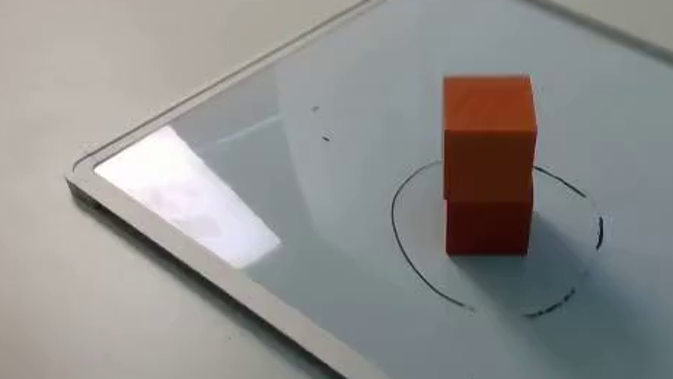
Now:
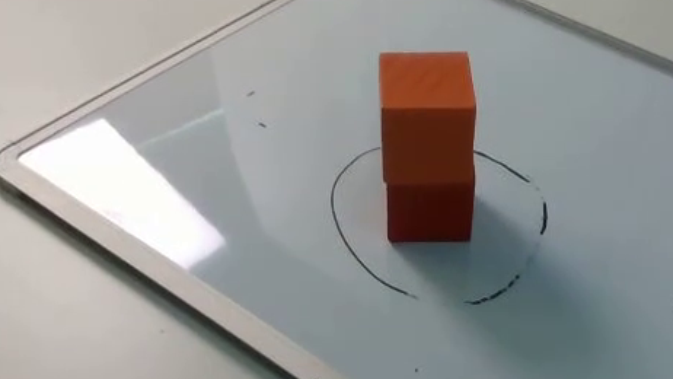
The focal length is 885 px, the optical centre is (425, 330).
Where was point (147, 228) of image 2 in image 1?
[214, 236]
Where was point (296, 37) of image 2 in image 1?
[359, 52]
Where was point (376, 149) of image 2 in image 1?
[436, 164]
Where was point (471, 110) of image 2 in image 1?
[532, 132]
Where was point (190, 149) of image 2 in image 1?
[255, 160]
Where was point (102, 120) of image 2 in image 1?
[173, 131]
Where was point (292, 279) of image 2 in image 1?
[351, 288]
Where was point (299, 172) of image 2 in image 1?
[360, 184]
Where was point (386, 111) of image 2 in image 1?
[449, 133]
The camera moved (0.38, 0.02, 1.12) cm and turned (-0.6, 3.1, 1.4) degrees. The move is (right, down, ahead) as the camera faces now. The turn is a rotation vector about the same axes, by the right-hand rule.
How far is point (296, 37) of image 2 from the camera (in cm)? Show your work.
Match in image 1: (359, 52)
Lens distortion: small
Corrected for the turn = (359, 52) rotated by (0.6, -3.1, -1.4) degrees = (303, 42)
Shift in x = 303 - 296 = 7 px, too small to triangulate
Estimated depth ≈ 68.0 cm
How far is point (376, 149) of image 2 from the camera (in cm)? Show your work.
Match in image 1: (436, 164)
Lens distortion: small
Corrected for the turn = (436, 164) rotated by (0.6, -3.1, -1.4) degrees = (384, 155)
Shift in x = 384 - 376 = 8 px, too small to triangulate
Estimated depth ≈ 59.1 cm
